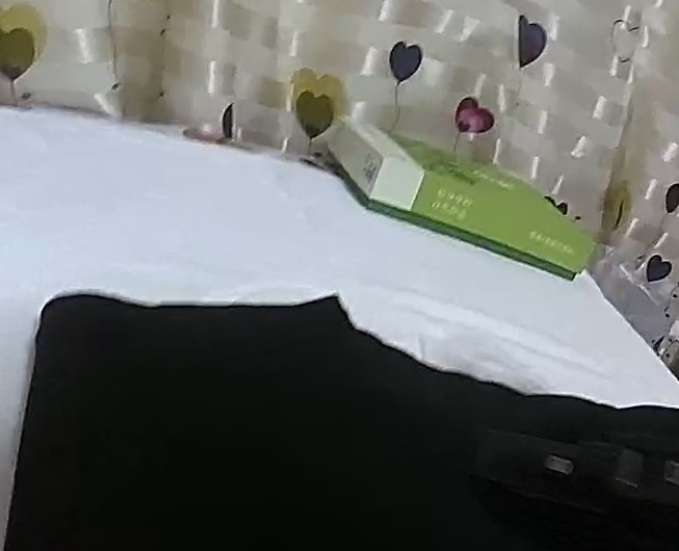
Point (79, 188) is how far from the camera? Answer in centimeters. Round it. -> 36
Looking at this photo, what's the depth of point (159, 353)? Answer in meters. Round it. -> 0.22
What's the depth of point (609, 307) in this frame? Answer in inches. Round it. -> 24
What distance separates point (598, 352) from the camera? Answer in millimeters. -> 474
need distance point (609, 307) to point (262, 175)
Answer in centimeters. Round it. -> 36
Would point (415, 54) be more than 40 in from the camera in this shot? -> No.
